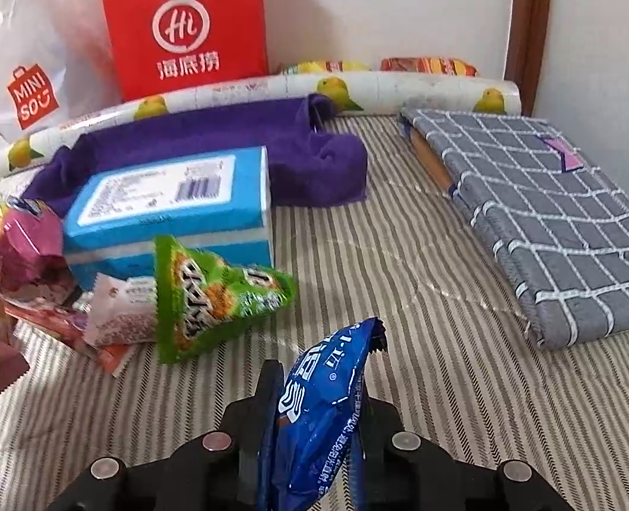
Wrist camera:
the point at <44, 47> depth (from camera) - 36.4 cm.
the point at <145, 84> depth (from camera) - 47.3 cm.
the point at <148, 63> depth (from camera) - 45.1 cm.
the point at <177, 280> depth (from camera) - 19.0 cm.
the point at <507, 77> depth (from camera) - 59.9 cm.
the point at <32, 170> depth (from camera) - 45.9 cm.
